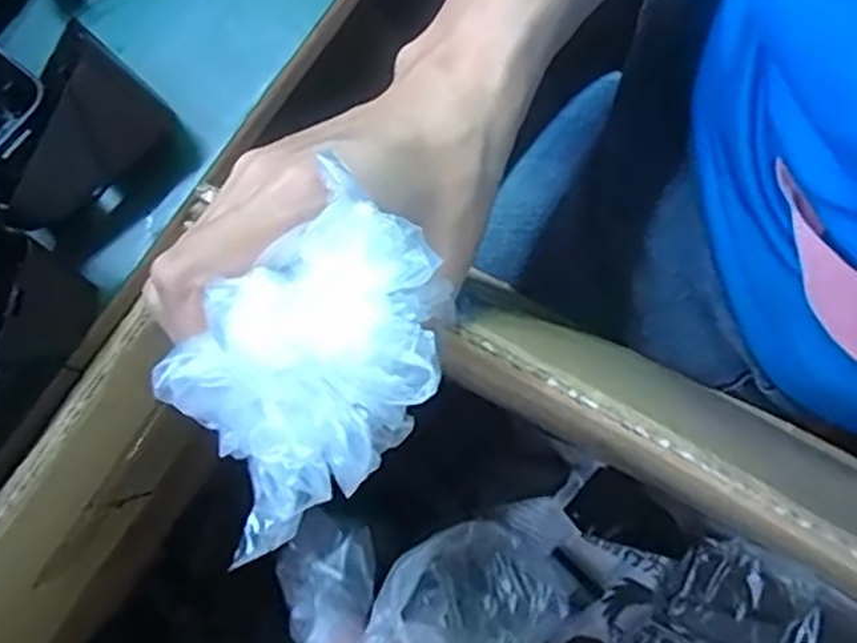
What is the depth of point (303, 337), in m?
0.183
